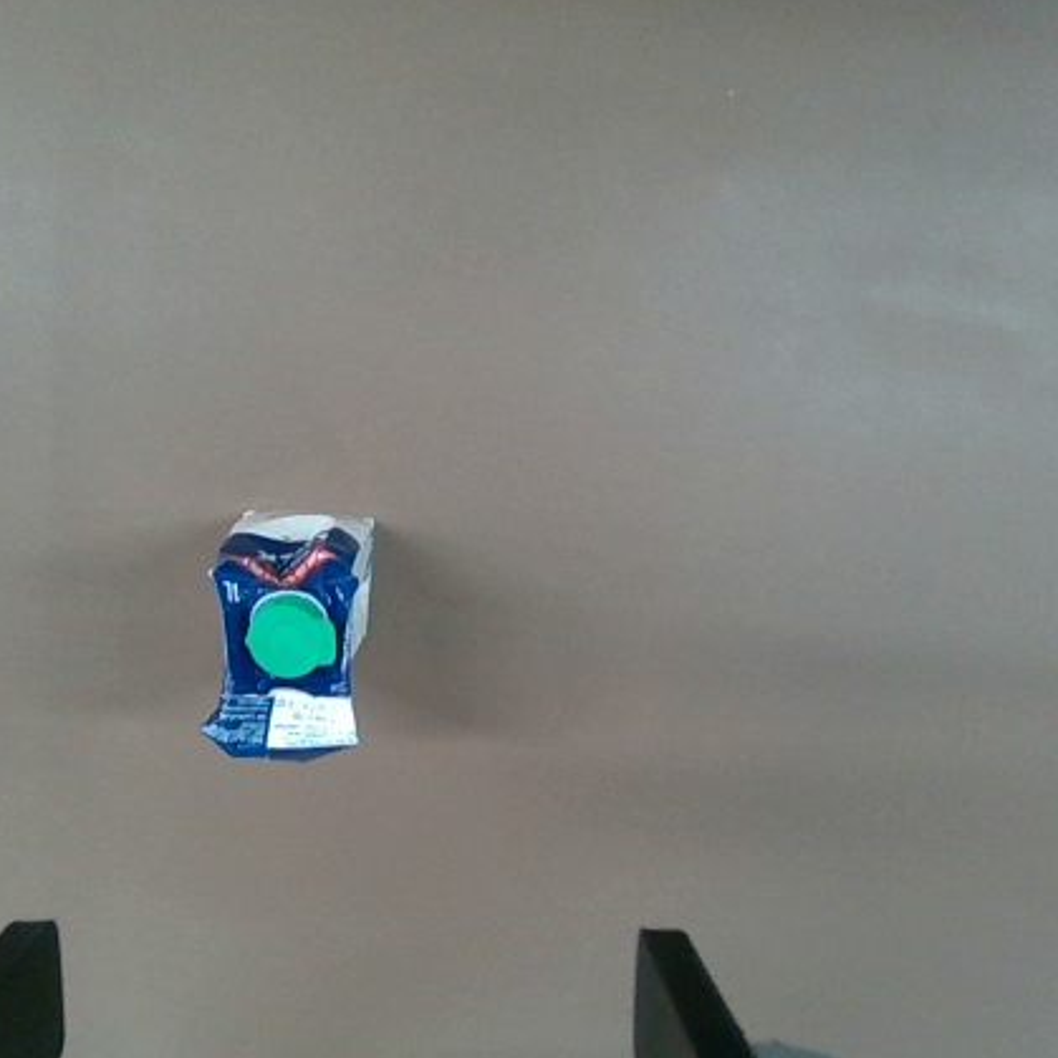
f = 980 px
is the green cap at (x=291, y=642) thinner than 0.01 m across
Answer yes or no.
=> No.
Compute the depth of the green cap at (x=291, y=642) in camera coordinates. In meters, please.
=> Around 0.381 m.
